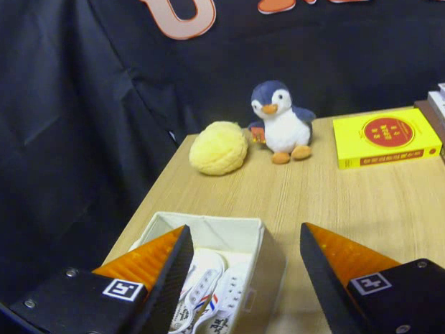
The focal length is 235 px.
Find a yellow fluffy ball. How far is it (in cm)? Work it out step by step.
Pixel: (218, 148)
Opposite edges: (194, 142), (247, 156)
Apparent size = √((247 - 194)² + (156 - 142)²) = 55 px
Real size ≈ 14.3 cm
Depth = focal length × real size / apparent size = 235 × 14.3 / 55 = 61.1 cm
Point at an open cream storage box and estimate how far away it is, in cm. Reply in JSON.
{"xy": [259, 268], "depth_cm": 23.5}
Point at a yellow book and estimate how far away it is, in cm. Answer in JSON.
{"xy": [385, 137], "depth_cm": 49.2}
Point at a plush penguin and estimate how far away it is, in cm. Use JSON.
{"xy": [281, 122], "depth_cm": 56.8}
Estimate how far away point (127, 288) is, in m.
0.063
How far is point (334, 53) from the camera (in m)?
0.639
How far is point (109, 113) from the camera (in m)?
0.890
